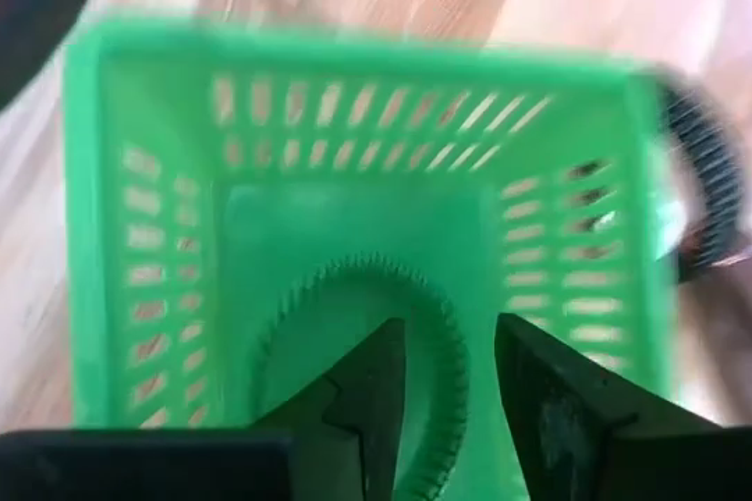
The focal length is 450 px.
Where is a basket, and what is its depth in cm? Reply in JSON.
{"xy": [325, 183], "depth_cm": 13.4}
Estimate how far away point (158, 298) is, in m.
0.089
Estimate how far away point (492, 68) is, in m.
0.088
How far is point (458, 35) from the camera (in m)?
0.153
